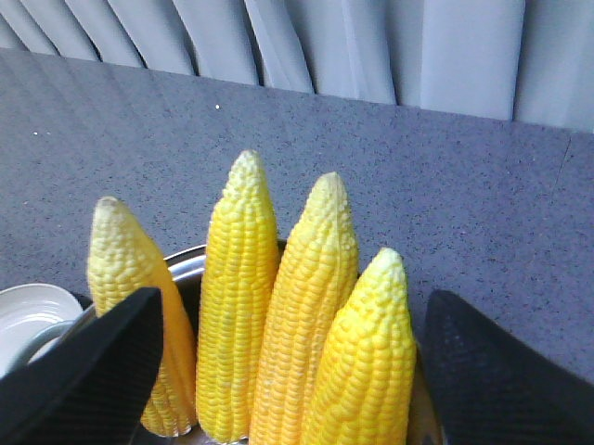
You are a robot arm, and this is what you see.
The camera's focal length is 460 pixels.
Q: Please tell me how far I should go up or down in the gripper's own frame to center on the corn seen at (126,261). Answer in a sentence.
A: It's 42mm down in the gripper's frame.
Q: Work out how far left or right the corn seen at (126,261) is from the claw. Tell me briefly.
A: Maybe 88mm left.
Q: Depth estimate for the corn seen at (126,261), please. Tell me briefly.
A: Around 243mm.
